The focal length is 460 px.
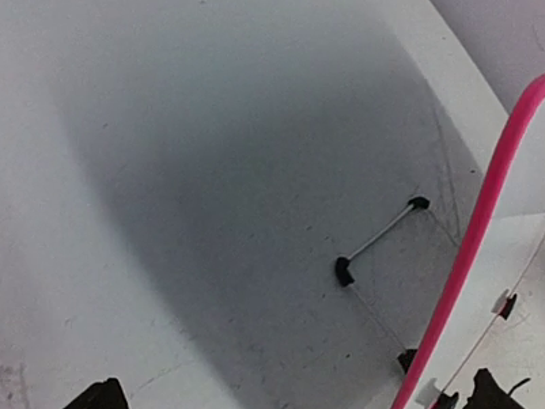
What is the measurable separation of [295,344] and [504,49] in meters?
0.63

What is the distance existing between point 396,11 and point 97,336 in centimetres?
60.6

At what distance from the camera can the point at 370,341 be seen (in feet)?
1.26

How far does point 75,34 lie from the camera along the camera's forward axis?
0.36 m

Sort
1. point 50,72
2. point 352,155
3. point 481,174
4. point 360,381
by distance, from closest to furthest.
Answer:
point 50,72, point 360,381, point 352,155, point 481,174

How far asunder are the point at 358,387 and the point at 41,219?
275mm

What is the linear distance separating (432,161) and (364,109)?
0.352 feet

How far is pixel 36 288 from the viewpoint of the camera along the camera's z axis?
0.896 feet

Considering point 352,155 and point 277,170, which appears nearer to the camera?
point 277,170

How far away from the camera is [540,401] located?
0.46m

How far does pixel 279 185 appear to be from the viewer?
15.88 inches

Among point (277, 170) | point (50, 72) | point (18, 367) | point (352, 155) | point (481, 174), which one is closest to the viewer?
point (18, 367)

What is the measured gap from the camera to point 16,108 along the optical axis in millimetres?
311

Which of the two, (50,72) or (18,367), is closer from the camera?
(18,367)

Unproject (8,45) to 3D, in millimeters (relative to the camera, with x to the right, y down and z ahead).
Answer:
(-220, -127, 325)

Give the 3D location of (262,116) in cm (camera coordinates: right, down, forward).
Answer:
(-0.9, -8.2, 42.7)

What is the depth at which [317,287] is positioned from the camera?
1.246 ft

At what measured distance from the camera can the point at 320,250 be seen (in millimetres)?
397

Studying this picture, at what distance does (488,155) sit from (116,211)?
0.51 m

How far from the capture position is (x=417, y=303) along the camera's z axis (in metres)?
0.43

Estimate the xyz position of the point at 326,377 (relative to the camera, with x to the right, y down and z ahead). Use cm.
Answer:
(4.2, 13.7, 34.9)

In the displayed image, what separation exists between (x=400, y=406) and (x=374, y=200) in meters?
0.28
